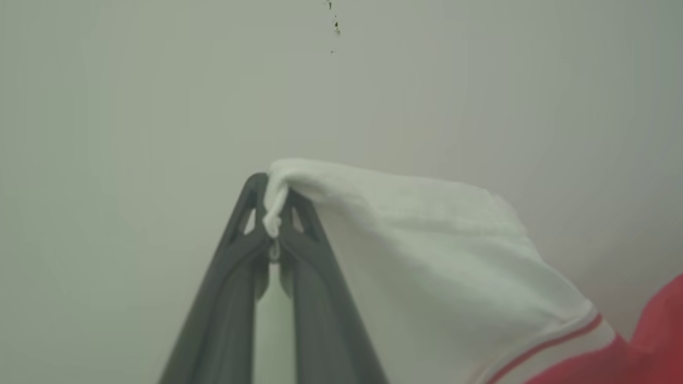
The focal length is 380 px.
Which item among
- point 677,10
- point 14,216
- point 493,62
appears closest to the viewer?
point 14,216

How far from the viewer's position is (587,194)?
350mm

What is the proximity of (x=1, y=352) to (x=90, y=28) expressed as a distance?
0.865 ft

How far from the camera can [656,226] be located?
0.37 metres

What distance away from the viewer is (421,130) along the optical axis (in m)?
0.32

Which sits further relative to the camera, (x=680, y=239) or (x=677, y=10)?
(x=677, y=10)

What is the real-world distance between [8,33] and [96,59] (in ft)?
0.24

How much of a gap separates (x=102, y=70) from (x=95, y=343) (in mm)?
213

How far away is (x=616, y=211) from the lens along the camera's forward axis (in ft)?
1.18

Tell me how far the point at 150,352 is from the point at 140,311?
3.3cm

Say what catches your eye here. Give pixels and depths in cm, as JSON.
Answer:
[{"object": "blurred pale backdrop", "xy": [26, 83], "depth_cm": 25.0}]

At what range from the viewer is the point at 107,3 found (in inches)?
10.24

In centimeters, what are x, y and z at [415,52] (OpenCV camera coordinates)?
(6.1, -11.5, 31.1)

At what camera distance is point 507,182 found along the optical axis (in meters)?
0.33

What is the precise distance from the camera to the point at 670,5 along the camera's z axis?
0.41m

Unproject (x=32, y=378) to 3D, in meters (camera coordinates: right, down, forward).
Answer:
(-0.240, 0.149, 0.269)

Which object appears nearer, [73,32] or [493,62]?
[73,32]

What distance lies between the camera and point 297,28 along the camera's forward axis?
29.2cm
